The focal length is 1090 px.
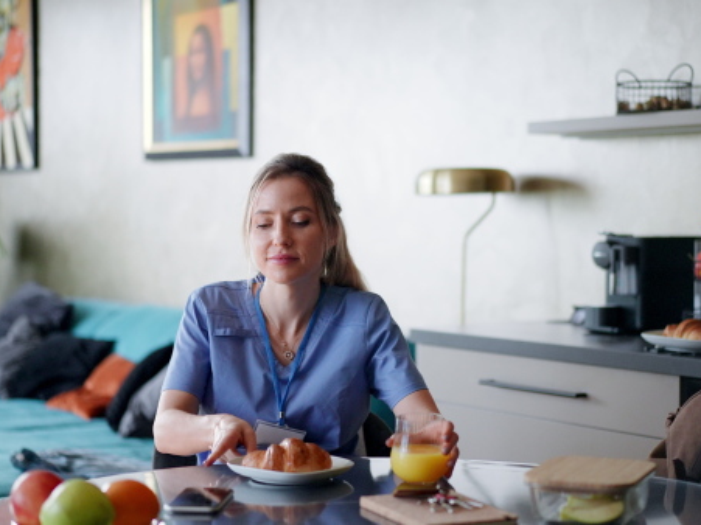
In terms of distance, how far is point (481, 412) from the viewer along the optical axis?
2.87 metres

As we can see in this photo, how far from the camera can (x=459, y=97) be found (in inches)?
144

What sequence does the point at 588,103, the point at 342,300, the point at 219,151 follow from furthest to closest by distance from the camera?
the point at 219,151
the point at 588,103
the point at 342,300

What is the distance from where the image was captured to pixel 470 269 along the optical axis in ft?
11.9

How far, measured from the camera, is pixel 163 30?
5.02 m

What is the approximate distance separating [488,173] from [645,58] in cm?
56

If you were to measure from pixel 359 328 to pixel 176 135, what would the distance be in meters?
3.07

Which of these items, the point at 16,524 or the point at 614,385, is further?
the point at 614,385

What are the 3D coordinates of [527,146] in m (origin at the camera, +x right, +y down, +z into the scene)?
(0.56, -0.37, 3.45)

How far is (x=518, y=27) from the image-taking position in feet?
11.4

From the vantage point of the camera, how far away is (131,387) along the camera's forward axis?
3.87 meters

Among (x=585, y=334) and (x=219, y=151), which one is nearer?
(x=585, y=334)

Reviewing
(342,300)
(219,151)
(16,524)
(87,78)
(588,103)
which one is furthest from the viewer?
(87,78)

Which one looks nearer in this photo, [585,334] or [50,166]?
[585,334]

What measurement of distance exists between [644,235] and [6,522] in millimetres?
2193

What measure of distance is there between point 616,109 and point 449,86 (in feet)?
2.48

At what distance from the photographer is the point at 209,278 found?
4.80 m

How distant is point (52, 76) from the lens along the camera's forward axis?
5.91 meters

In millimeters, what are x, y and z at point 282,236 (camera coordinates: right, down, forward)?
(-126, -47, 2008)

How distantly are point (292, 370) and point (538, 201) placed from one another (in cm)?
160

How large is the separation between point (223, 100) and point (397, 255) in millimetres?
1224

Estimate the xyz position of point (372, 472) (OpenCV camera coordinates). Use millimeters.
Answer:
(34, 329, 1706)

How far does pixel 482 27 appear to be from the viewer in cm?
358
